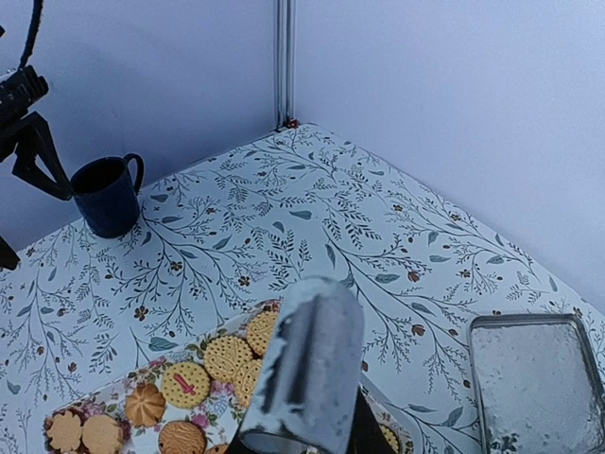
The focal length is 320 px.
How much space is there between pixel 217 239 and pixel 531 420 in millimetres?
428

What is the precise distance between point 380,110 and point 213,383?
1.568ft

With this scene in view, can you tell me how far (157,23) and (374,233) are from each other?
0.469 meters

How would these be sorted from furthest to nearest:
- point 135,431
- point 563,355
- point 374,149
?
1. point 374,149
2. point 563,355
3. point 135,431

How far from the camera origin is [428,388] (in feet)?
0.885

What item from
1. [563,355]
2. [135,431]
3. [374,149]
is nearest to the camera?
[135,431]

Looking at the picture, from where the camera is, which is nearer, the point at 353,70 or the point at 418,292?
the point at 418,292

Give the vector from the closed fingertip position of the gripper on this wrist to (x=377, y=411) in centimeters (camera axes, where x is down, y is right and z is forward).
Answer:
(11.2, 6.4, 15.2)

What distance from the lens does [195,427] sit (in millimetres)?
231

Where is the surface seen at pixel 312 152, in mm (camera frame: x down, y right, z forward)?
(-130, 16, 573)

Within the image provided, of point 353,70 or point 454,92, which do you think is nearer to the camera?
point 454,92

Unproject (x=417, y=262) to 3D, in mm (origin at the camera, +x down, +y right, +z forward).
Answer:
(47, 144, 389)

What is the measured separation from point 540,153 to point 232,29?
542 mm

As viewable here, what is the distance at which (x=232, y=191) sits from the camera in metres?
0.484

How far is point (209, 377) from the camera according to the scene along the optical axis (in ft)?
0.885

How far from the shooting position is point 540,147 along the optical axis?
33.5cm

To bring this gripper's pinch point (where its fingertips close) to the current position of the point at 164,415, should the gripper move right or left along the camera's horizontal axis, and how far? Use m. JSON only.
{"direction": "left", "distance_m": 0.128}

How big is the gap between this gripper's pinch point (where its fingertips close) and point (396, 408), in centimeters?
21.9

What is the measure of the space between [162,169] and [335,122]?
0.350 meters

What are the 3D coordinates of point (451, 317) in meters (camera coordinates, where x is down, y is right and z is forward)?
(0.105, 0.168, 0.329)

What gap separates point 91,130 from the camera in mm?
433

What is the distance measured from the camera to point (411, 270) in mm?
378

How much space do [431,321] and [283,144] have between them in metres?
0.414

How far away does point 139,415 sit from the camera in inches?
9.01

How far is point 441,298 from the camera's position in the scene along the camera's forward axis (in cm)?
34.8

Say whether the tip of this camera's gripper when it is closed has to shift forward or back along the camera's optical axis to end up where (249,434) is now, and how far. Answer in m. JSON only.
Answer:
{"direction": "back", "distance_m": 0.032}

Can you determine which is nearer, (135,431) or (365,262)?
(135,431)
